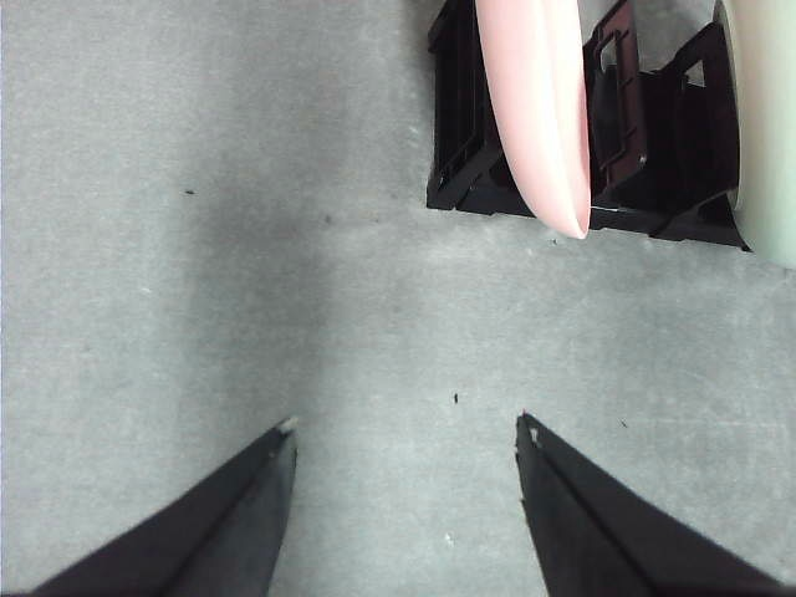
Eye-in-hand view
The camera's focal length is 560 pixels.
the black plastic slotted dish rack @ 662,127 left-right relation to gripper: right
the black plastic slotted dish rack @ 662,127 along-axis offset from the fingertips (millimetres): 290
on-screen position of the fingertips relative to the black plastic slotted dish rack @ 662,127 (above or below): below
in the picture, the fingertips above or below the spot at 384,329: below
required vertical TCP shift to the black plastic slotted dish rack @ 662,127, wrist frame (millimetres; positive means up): +46
